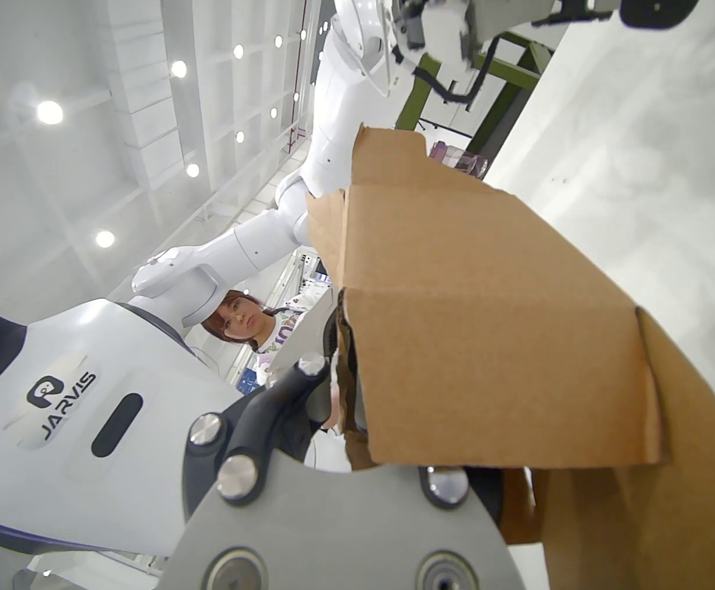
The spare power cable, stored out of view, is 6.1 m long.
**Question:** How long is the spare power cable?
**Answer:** The spare power cable is 6.1 m long.

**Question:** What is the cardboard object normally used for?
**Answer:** Packing and holding items

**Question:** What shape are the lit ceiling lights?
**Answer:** Round

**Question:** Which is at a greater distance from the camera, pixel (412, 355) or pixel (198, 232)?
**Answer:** Pixel (198, 232)

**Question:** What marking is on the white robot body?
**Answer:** It has a black logo with the word JARVIS.

